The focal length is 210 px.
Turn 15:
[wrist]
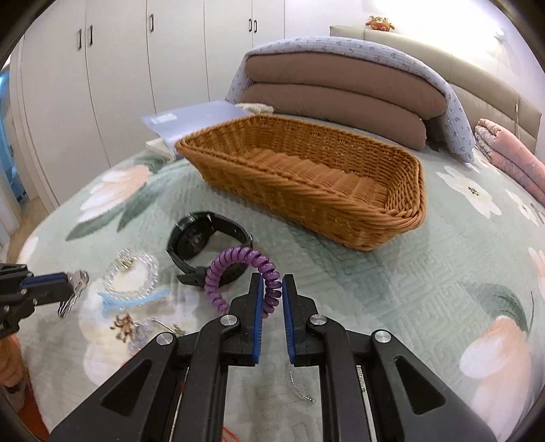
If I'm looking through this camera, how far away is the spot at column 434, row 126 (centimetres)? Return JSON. {"estimate_cm": 46.5}
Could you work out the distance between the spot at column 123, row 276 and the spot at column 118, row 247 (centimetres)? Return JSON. {"estimate_cm": 4.9}
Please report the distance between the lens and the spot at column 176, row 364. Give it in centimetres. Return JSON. {"estimate_cm": 6.0}
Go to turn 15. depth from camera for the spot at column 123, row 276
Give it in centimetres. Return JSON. {"estimate_cm": 16.2}
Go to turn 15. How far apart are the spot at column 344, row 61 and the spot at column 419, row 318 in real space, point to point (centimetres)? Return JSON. {"estimate_cm": 61.1}
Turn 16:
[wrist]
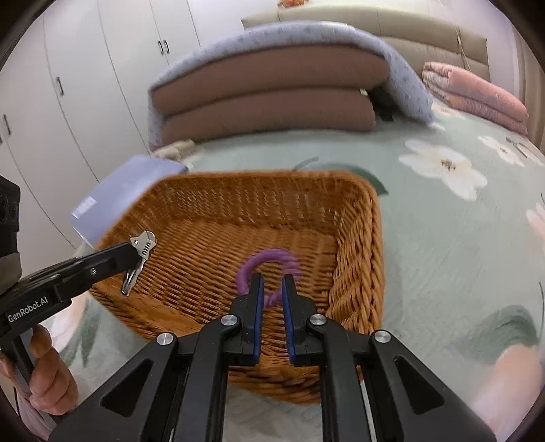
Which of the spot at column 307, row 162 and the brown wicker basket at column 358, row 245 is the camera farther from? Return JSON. {"estimate": "spot at column 307, row 162"}
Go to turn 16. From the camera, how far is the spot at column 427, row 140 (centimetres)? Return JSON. {"estimate_cm": 34.8}
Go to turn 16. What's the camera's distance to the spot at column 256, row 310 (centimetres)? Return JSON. {"estimate_cm": 8.5}
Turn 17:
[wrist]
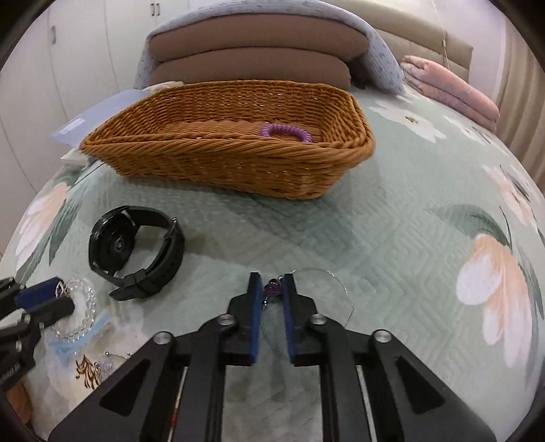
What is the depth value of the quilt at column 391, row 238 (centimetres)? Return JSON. {"estimate_cm": 14.6}
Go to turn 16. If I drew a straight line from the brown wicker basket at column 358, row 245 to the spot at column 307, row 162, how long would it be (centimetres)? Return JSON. {"estimate_cm": 23.7}
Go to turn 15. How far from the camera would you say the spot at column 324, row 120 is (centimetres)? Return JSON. {"estimate_cm": 55.1}
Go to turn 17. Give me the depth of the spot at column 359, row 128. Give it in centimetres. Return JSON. {"estimate_cm": 12.5}
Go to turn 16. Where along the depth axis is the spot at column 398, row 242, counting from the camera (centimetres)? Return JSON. {"estimate_cm": 19.5}
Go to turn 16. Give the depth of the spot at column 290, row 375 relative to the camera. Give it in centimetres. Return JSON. {"estimate_cm": 8.3}
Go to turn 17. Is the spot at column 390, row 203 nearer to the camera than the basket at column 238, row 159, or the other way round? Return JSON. {"estimate": "basket at column 238, row 159"}
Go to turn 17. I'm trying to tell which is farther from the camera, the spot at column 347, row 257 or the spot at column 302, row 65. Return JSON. {"estimate": "spot at column 302, row 65"}
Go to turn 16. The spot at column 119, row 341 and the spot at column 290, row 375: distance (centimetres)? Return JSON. {"estimate_cm": 21.2}
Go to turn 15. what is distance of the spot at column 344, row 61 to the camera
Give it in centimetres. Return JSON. {"estimate_cm": 41.7}
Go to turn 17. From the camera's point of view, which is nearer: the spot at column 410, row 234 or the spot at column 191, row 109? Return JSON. {"estimate": "spot at column 410, row 234"}
